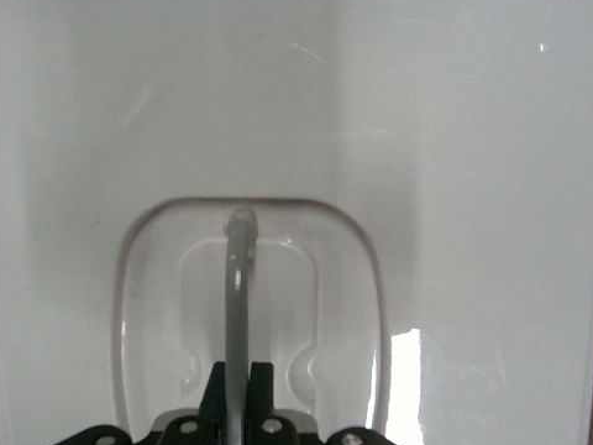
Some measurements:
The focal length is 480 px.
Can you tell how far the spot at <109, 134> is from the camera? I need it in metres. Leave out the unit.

0.167

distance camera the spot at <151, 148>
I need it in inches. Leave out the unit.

6.6

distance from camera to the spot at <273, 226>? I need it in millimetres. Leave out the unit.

170

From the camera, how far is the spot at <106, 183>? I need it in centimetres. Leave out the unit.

16.9

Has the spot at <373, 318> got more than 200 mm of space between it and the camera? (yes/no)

No.

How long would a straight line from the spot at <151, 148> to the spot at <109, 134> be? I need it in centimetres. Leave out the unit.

1.6

